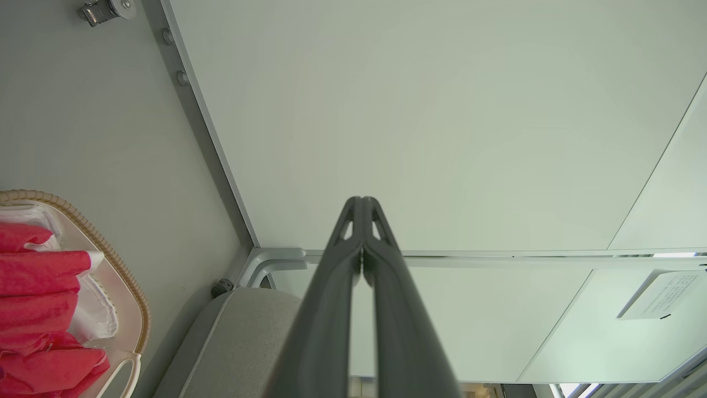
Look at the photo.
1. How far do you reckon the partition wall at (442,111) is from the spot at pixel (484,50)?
Roughly 14.4 cm
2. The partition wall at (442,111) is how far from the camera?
Roughly 61.9 cm
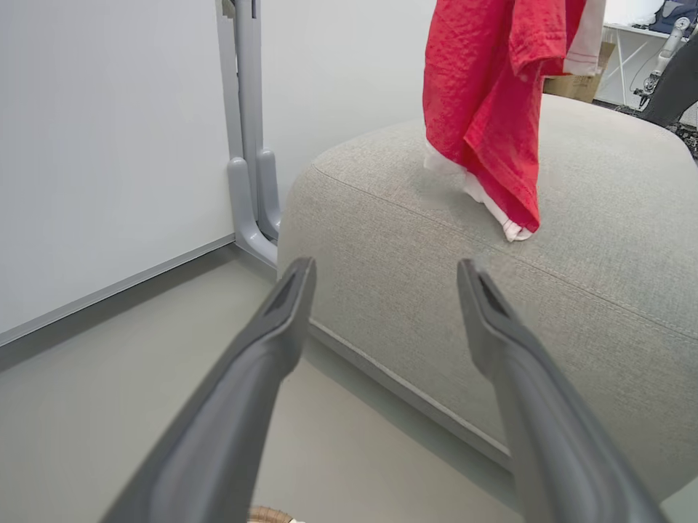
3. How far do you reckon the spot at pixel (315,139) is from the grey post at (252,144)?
Roughly 17.8 cm
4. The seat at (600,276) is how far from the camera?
Roughly 30.6 cm
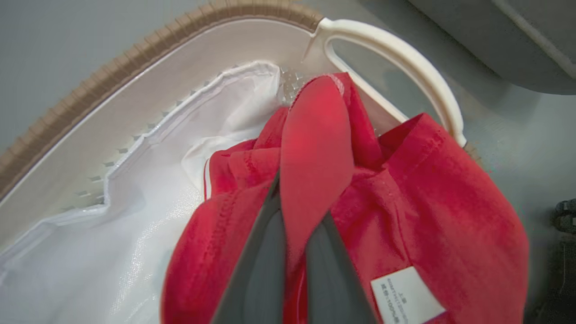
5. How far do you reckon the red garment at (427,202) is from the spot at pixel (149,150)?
Roughly 19.4 cm
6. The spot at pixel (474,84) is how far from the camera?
Roughly 34.2 cm
